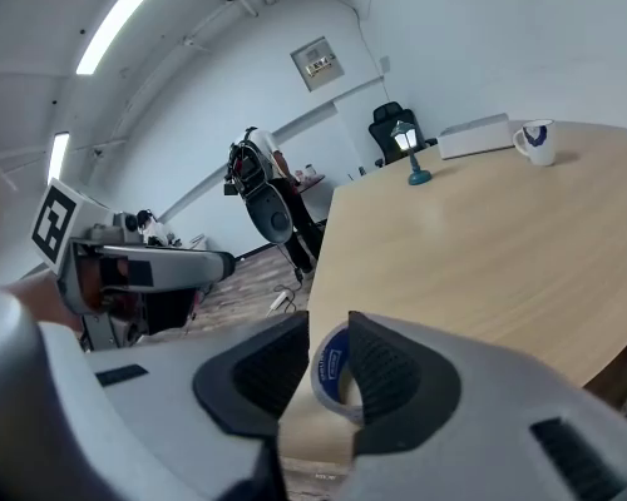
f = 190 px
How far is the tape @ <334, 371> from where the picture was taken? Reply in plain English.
Its depth is about 0.18 metres.

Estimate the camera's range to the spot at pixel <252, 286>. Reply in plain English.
2.26 metres from the camera.

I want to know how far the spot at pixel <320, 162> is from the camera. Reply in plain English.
2.21 metres from the camera.

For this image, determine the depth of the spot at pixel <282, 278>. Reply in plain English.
About 2.06 metres from the camera.

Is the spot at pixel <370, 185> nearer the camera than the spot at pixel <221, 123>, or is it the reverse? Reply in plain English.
I'd say the spot at pixel <370, 185>.

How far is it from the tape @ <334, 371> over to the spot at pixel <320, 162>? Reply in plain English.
The distance is about 2.38 metres.

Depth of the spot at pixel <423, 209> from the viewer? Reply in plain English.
Estimated at 0.37 metres.

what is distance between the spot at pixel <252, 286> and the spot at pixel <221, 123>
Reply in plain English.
Around 2.17 metres, point to point.

